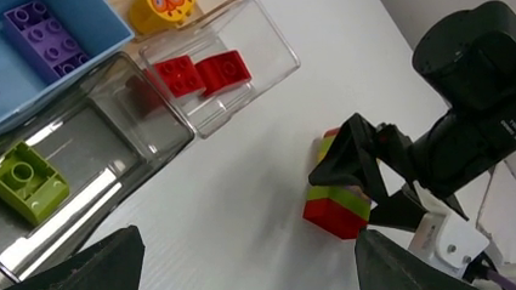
- Where, right or left, would the dark grey bin at pixel [107, 148] be in a left-right mirrored copy of the picture?
- Right
- Suppose the image is cut in two down the middle and only the right piece is saved. Is the part of the dark grey bin at pixel [107, 148] in the saved piece?
- No
- To lose sight of the lime brick at pixel [24, 181] as quickly as possible by panning, which way should the camera go, right or left?
- Right
